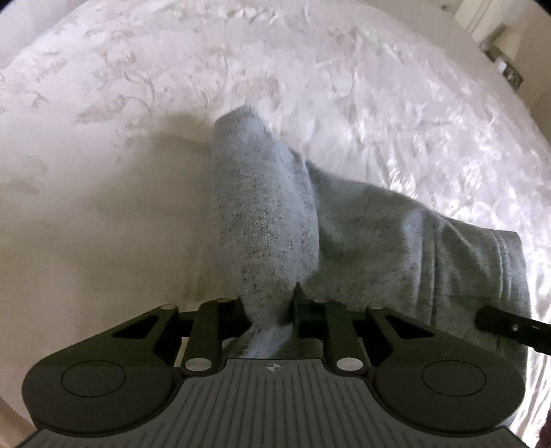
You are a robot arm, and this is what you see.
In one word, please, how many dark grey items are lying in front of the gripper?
One
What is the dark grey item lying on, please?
A pale, floral-patterned cover
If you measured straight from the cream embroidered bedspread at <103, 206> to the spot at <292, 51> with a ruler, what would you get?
0.310 meters
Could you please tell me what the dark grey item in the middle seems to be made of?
Soft fabric
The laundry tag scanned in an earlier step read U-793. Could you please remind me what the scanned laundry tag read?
U-793
